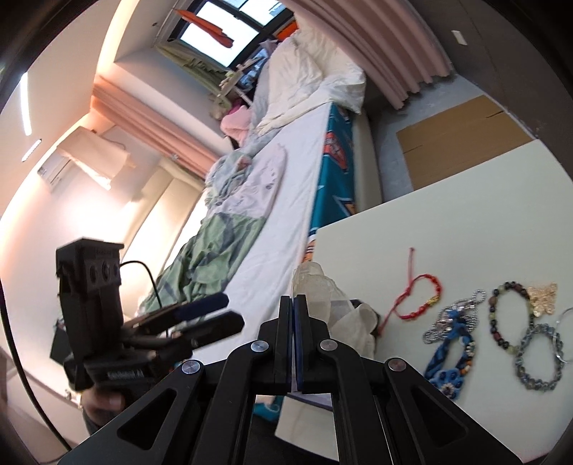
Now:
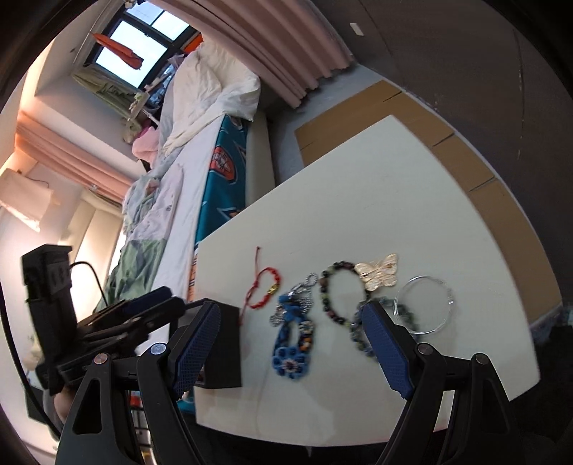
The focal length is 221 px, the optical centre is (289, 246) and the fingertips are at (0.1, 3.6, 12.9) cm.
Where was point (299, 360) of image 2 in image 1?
[457, 385]
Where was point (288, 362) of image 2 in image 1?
[447, 387]
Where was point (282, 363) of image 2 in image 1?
[440, 387]
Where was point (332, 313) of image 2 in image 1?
[499, 336]
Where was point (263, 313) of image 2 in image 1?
[414, 326]
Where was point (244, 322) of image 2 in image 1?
[385, 334]
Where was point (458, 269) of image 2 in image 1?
out of view
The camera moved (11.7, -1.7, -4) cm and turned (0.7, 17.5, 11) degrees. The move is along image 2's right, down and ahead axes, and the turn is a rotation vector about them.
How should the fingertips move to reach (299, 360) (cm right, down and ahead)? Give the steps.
Same point in image 1: (457, 385)
Lens distortion: too large to triangulate
Depth by eye ≈ 20.5 cm
Right of the camera ≈ 1.0 cm
Down from the camera ≈ 11.7 cm
Offset = (right, down, depth) − fingertips = (1.0, 11.7, 20.5) − (0.1, 3.6, 12.9) = (0.9, 8.1, 7.6) cm
Between the fingers? no
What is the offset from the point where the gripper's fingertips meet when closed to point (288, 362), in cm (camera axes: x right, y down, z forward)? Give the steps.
Same point in image 1: (447, 387)
Lens distortion: too large to triangulate
Depth by eye ≈ 20.6 cm
Right of the camera ≈ -0.1 cm
Down from the camera ≈ 12.0 cm
Offset = (right, down, depth) − fingertips = (-0.1, 12.0, 20.6) − (0.1, 3.6, 12.9) = (-0.2, 8.4, 7.7) cm
Between the fingers? no
